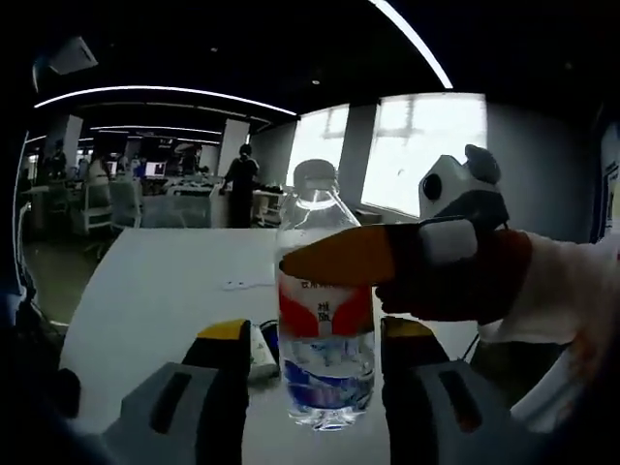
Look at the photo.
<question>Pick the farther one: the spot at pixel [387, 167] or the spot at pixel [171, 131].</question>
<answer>Looks like the spot at pixel [171, 131].</answer>
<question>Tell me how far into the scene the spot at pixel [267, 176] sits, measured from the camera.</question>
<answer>541 centimetres or so.</answer>
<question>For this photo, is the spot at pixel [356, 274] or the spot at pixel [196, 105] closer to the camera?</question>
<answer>It's the spot at pixel [356, 274].</answer>
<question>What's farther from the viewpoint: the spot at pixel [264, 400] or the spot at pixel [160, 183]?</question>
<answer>The spot at pixel [160, 183] is farther.</answer>
